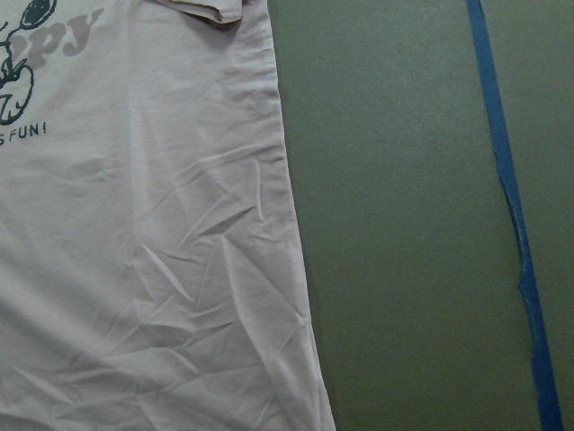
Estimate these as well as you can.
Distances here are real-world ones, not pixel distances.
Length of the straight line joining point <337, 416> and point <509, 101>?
0.22 meters.
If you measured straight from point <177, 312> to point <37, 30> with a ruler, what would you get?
0.29 meters.
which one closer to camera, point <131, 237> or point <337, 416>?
Point <337, 416>.
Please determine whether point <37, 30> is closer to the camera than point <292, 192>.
No.
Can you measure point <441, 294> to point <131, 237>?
0.20 meters.
